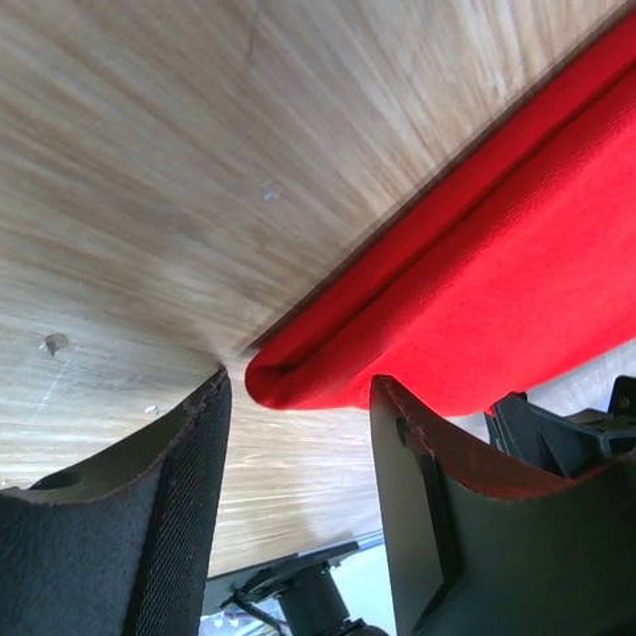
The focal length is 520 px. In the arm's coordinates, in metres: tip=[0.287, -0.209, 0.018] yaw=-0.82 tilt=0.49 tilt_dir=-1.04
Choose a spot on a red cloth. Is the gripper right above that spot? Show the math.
Red cloth: pixel (584, 225)
Where the gripper would land: (297, 375)
Error right in the image ≈ 0.098 m
Error up in the image ≈ 0.020 m
Image right, in the arm's axes = (cos(yaw), sin(yaw)) = (cos(-0.82), sin(-0.82)) = (0.682, -0.731)
Image up, in the arm's axes = (-sin(yaw), cos(yaw)) = (0.731, 0.682)
Move = error right * image right + error up * image up = 0.098 * (0.682, -0.731) + 0.020 * (0.731, 0.682) = (0.081, -0.058) m
Goal = tip + move = (0.287, -0.209) + (0.081, -0.058) = (0.368, -0.267) m
Distance to move = sqrt(0.081^2 + (-0.058)^2) = 0.100 m
Lined up (within 0.02 m)? 0.100 >= 0.02, so no
